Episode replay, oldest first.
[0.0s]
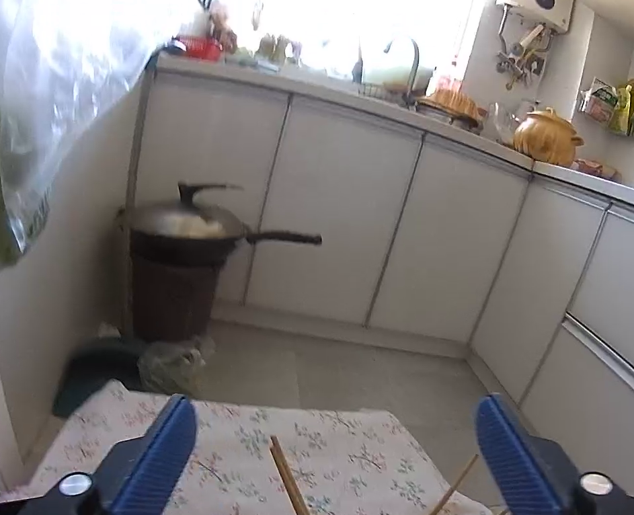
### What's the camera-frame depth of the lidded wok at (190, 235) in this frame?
around 0.87 m

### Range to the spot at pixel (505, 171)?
around 1.21 m

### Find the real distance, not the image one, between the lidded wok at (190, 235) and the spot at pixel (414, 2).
around 1.49 m

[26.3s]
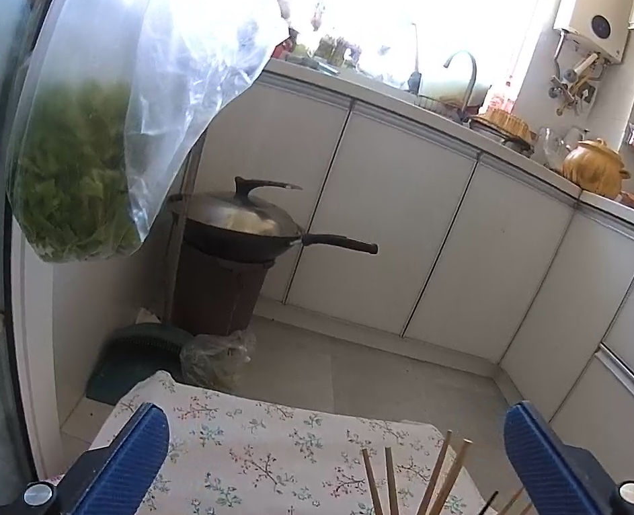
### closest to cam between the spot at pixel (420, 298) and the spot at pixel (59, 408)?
the spot at pixel (59, 408)

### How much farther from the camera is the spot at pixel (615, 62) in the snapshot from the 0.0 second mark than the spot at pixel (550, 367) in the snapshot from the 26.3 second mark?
0.22 m

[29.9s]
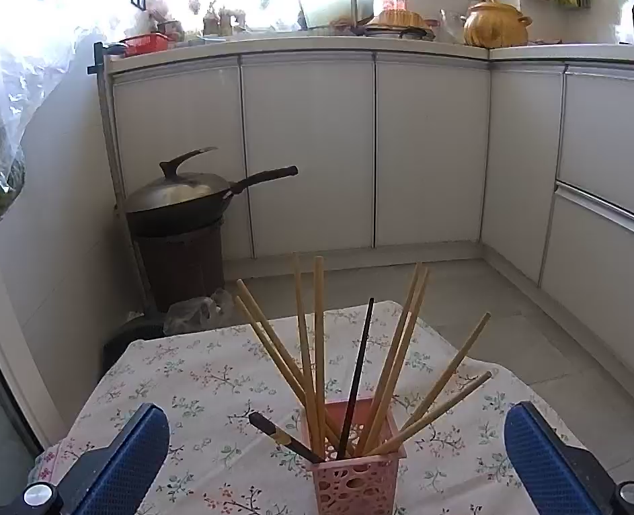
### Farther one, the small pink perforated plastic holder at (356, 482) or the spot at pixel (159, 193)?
the spot at pixel (159, 193)

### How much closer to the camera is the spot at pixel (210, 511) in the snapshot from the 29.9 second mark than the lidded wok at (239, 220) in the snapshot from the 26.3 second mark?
0.58 m

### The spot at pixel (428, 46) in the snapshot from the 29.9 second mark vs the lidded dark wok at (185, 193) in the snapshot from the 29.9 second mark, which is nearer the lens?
the lidded dark wok at (185, 193) in the snapshot from the 29.9 second mark

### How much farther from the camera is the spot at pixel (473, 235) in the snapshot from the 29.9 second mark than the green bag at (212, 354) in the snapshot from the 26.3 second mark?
0.62 m

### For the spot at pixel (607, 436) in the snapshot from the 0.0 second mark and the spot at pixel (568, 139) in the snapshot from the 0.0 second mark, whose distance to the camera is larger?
the spot at pixel (568, 139) in the snapshot from the 0.0 second mark

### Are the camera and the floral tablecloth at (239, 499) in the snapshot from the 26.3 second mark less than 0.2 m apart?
nope

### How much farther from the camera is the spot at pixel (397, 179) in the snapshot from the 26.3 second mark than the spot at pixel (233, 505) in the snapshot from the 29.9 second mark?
0.82 m

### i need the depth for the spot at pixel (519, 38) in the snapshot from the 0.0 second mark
around 1.51 m

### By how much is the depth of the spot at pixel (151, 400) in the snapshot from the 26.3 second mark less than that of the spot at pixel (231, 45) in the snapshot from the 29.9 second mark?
0.58 m

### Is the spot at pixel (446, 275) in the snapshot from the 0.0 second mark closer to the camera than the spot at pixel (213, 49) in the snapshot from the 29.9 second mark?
nope

